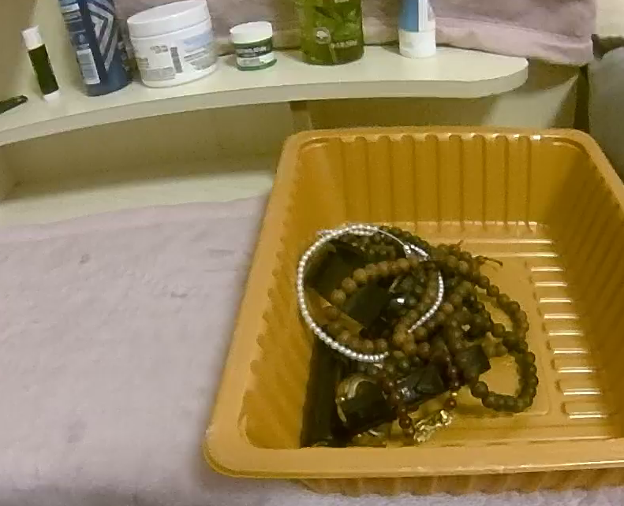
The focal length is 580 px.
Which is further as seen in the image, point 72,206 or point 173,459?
point 72,206

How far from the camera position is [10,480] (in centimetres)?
28.2

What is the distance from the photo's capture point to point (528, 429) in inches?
10.94

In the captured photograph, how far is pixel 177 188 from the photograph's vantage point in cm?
50.9

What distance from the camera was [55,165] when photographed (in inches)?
22.19

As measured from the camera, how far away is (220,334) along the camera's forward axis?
0.350 meters

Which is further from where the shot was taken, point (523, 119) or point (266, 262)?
point (523, 119)

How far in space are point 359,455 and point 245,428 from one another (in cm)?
4.6

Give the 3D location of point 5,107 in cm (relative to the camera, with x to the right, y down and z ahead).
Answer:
(-27.4, -14.6, 47.7)

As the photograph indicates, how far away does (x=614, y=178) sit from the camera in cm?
33.7

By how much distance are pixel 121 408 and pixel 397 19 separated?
1.143 ft

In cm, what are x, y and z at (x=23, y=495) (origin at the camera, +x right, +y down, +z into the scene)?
(-16.4, 13.0, 28.2)

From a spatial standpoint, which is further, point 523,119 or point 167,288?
point 523,119

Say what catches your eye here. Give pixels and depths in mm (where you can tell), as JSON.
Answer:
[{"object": "white jar", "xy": [171, 44], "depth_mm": 411}, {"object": "orange ribbed plastic tray", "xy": [597, 186], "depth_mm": 344}, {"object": "blue bottle", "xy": [88, 16], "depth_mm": 406}, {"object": "silver bead bracelet", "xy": [322, 327]}, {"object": "cream shelf", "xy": [219, 90], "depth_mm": 415}, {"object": "pale pink towel-covered stand", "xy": [45, 375], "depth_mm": 337}]

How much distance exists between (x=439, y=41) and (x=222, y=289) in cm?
25.9

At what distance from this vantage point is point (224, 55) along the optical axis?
473mm

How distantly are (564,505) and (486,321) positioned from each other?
0.359 feet

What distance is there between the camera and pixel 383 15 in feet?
1.439
